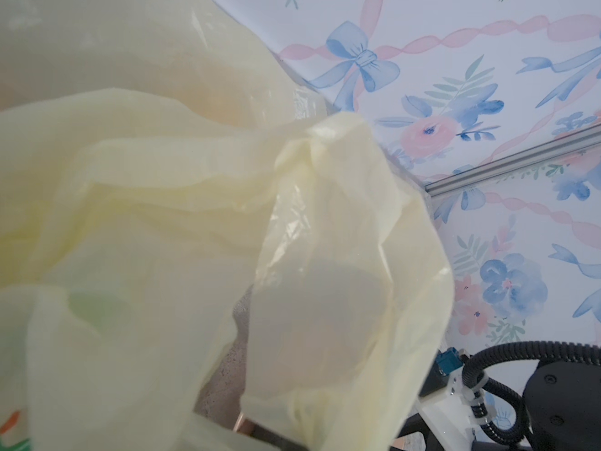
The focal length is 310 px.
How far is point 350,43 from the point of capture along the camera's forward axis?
46.0 cm

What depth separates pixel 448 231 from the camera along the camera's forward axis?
0.859 m

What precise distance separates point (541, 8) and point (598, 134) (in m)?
0.414

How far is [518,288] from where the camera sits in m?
0.719

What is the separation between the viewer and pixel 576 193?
688 millimetres

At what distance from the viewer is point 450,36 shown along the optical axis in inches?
18.12

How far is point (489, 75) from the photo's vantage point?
53.2cm

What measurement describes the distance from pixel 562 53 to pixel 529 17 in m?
0.118

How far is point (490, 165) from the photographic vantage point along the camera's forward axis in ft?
2.600

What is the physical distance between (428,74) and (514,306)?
556 mm

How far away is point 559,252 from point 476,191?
238mm

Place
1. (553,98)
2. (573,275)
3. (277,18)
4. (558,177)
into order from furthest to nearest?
(558,177) > (573,275) > (553,98) > (277,18)

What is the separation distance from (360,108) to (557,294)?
0.598 meters

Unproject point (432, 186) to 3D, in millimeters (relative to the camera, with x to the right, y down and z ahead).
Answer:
(386, -103, 889)

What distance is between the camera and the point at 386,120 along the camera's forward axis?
62.1 centimetres

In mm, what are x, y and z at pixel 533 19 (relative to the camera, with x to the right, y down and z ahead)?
(336, -275, 443)

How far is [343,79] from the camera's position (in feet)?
1.705

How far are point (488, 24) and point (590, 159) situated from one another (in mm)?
479

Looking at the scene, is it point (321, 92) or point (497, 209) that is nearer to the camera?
point (321, 92)

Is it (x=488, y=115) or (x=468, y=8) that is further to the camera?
(x=488, y=115)

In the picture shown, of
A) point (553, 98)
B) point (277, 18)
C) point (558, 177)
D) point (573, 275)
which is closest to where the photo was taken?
point (277, 18)

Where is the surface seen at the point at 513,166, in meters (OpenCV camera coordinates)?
(0.542, -0.138, 0.765)
